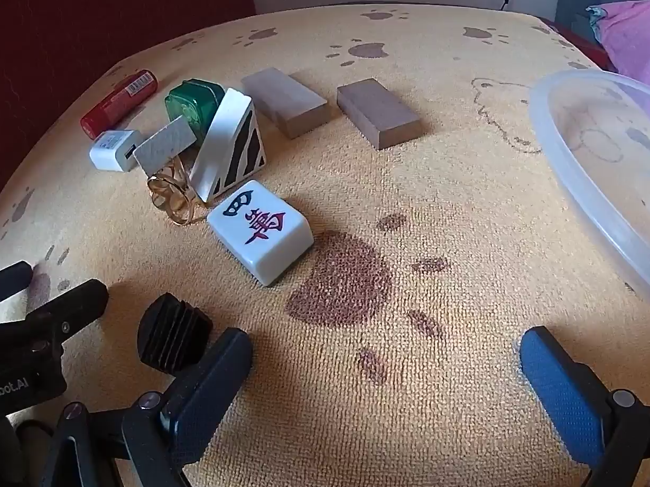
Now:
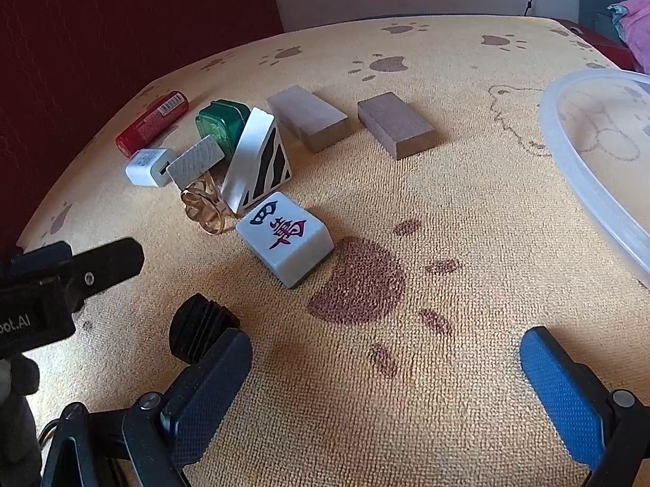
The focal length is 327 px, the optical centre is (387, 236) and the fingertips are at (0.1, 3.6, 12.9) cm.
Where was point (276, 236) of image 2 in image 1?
[252, 230]
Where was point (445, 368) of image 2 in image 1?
[438, 373]
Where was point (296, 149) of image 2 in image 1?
[271, 134]
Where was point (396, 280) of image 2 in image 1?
[381, 278]
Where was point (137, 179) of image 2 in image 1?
[101, 163]
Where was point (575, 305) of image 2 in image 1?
[565, 307]
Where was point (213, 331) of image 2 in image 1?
[185, 335]
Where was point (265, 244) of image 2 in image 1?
[240, 238]
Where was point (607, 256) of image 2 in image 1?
[594, 258]
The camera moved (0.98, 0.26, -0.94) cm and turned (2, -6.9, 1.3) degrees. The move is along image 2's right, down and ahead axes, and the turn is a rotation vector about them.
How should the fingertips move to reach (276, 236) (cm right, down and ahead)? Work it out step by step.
Same point in image 1: (252, 230)
Lens distortion: too large to triangulate
Estimated depth ≈ 13.5 cm
Right of the camera ≈ -4.8 cm
Down from the camera ≈ 0.0 cm
Offset = (right, down, depth) − fingertips = (-4.8, 0.0, 13.5) − (0.1, 3.6, 12.9) = (-4.9, -3.6, 0.6) cm
If I closed now, would that point be between the fingertips? no
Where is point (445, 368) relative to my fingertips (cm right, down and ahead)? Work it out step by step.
Same point in image 1: (438, 373)
Lens distortion: small
Without the rotation = (438, 373) rotated by (-2, 6.9, -1.3) degrees = (484, 389)
Parallax in x = 484 − 445 = 39 px
Pixels from centre = 484 − 387 = 97 px
Depth = (focal length × move right − pixels from centre × move ahead) ÷ parallax = (327 × 0.98 − 97 × (-0.94)) ÷ 39 = (320.46 − (-91.18)) ÷ 39 = 411.64 ÷ 39 = 10.6 cm
Right of the camera ≈ 2.0 cm
Down from the camera ≈ 4.5 cm
Offset = (right, down, depth) − fingertips = (2.0, 4.5, 10.6) − (0.1, 3.6, 12.9) = (1.9, 0.9, -2.3) cm
If I closed now, would that point be between the fingertips? maybe
